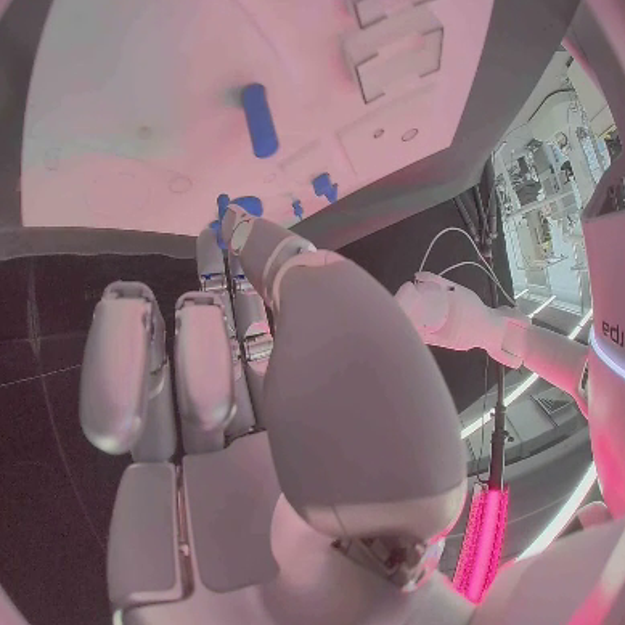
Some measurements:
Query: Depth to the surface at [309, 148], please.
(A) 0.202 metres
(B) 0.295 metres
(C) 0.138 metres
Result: A
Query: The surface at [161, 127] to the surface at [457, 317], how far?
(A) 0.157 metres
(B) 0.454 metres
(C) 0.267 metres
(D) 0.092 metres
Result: B
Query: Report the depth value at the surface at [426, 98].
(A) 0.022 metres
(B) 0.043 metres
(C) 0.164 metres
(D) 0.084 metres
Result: C
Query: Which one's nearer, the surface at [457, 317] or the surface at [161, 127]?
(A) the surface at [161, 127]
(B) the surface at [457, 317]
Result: A
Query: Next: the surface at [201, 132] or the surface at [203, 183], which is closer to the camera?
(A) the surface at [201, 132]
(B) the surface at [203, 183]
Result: A
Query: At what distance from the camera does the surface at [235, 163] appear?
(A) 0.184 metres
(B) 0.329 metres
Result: A
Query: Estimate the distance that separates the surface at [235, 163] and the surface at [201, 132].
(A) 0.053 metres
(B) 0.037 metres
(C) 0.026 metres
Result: A
